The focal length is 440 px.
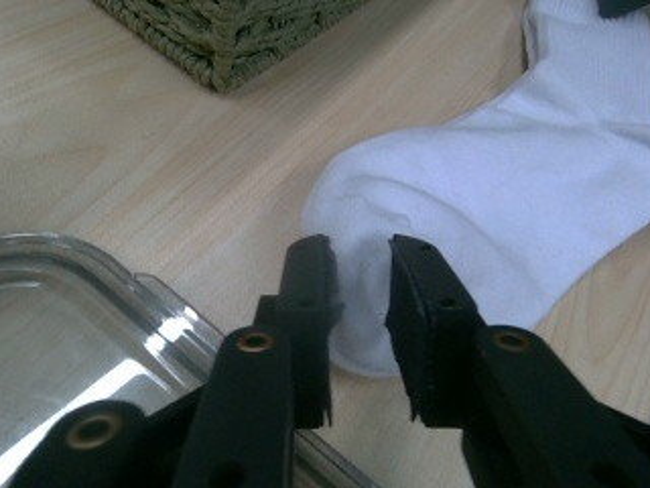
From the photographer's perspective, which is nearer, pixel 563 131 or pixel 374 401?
pixel 374 401

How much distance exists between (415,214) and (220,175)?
64 mm

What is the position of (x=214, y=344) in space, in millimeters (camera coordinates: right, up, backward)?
(-30, -27, -117)

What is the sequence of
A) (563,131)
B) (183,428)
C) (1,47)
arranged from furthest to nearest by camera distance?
(563,131) → (1,47) → (183,428)

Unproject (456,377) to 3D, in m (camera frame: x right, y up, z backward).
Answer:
(0.022, -0.023, -0.076)

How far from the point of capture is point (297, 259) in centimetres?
9.3

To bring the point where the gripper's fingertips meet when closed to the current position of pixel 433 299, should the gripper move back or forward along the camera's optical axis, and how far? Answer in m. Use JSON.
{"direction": "back", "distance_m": 0.037}

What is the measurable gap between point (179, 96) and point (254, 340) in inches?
4.47

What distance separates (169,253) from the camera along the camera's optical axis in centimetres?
12.6

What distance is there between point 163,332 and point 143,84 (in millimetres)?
90

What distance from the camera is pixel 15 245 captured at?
0.366 ft

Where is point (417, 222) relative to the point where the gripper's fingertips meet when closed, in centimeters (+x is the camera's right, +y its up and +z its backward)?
(1.7, 1.3, -0.6)

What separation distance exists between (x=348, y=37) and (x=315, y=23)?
21 millimetres

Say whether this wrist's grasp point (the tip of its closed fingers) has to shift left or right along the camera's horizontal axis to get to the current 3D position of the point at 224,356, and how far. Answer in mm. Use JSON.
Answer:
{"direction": "left", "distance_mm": 23}

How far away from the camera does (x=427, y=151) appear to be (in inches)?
5.89

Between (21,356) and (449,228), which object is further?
(449,228)

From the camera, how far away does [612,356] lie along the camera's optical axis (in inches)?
6.02

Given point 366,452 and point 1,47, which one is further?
point 1,47

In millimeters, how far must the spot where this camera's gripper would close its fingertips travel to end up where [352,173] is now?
32

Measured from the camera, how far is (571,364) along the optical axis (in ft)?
0.479

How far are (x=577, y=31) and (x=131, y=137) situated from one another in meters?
0.230

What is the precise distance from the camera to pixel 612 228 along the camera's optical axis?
17.1 centimetres

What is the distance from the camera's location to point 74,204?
0.125 meters

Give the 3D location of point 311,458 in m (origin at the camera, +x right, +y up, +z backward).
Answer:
(-0.003, -0.053, -0.108)

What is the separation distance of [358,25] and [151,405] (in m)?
0.179

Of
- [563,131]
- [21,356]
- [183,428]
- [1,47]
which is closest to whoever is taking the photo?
[183,428]

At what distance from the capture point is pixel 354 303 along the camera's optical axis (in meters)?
0.100
